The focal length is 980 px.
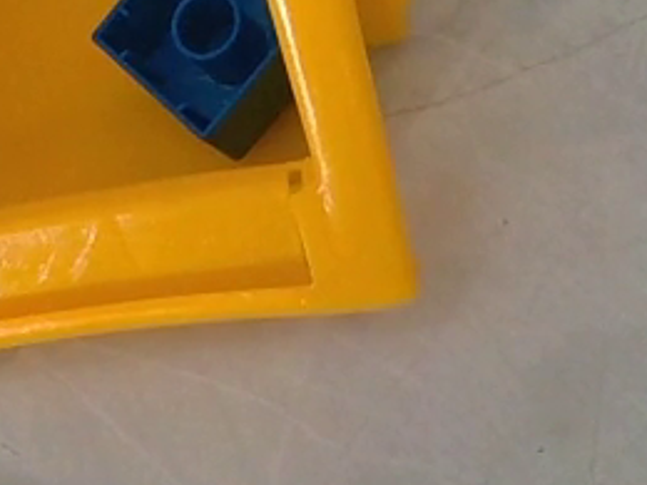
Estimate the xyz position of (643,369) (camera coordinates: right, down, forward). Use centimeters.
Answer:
(5.3, 2.2, 17.3)

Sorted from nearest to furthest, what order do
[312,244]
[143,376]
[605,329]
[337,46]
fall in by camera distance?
[337,46] < [312,244] < [605,329] < [143,376]

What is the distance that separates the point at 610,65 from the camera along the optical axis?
182mm

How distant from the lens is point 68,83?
0.675 feet

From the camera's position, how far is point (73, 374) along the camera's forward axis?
7.87 inches

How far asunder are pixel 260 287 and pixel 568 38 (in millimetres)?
74

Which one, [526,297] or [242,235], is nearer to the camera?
[242,235]

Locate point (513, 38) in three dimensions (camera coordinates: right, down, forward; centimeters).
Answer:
(3.4, -3.7, 18.7)

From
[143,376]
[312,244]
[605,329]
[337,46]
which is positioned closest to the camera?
[337,46]

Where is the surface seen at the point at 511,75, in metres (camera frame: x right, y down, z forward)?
(0.033, -0.030, 0.186)

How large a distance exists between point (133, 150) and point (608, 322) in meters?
0.097

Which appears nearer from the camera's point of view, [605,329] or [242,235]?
[242,235]

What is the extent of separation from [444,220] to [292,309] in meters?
0.041

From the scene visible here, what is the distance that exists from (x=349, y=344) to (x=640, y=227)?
0.054 metres

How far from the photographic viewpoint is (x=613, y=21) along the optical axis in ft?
0.602

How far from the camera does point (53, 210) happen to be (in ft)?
0.511

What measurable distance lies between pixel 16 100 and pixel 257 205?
3.36 inches

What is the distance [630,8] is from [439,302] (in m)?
0.061

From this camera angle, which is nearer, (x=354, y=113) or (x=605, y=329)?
(x=354, y=113)

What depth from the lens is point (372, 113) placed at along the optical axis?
5.28 inches

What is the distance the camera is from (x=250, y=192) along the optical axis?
0.148 m

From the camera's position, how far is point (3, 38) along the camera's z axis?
0.693 feet

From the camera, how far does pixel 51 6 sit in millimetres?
210
